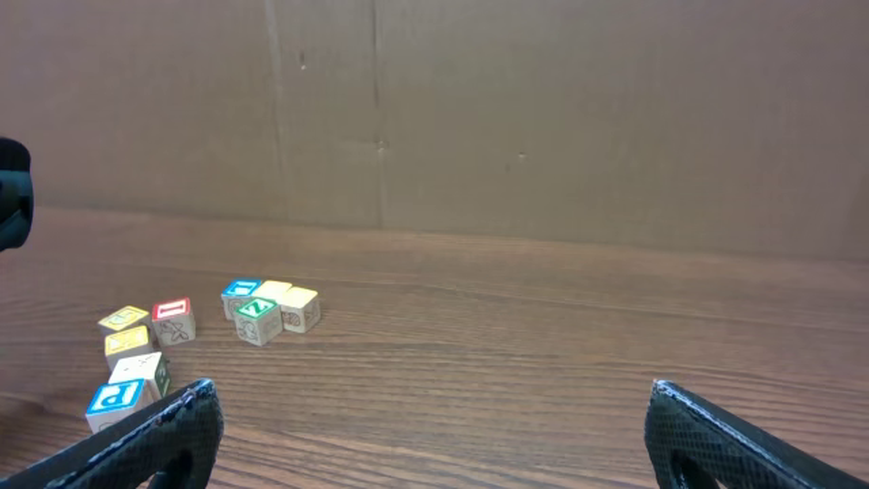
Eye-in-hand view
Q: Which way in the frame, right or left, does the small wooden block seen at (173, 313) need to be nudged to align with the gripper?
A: right
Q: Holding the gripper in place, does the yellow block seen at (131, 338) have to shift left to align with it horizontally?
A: no
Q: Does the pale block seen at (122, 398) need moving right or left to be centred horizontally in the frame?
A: right
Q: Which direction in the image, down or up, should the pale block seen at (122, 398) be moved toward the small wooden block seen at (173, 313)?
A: up
